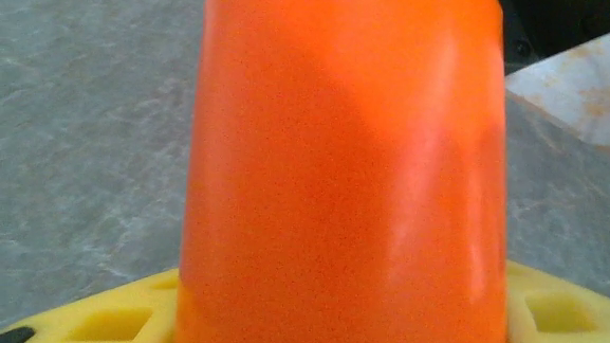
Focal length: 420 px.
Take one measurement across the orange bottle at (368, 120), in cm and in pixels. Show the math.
Real span ≈ 4.7 cm
Opposite edges: (195, 120), (503, 120)
Apparent span = 503 - 195 = 308 px
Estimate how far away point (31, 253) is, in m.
0.264
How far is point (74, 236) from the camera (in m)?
0.279
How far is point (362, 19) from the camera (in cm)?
5.4
